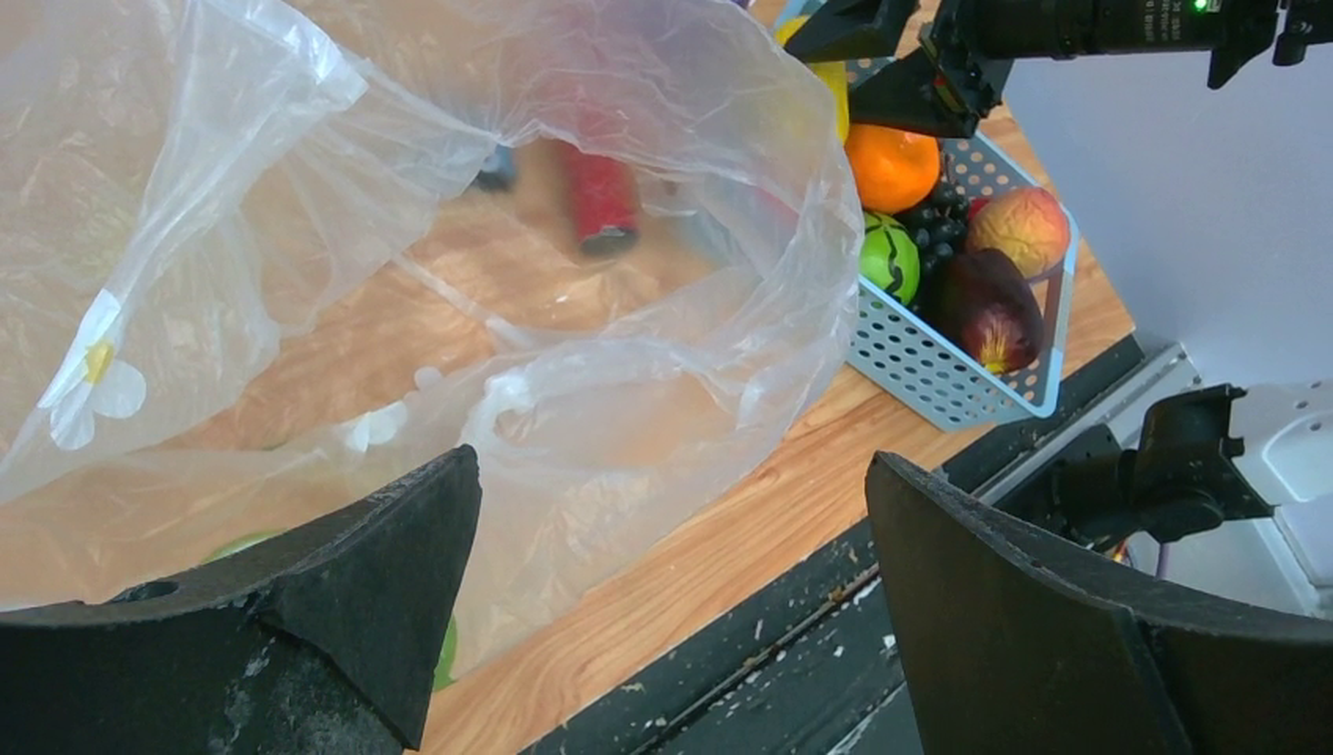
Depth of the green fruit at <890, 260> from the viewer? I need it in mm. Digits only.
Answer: 435
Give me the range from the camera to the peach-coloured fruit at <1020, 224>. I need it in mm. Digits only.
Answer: 460
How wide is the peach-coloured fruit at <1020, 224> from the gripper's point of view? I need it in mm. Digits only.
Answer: 63
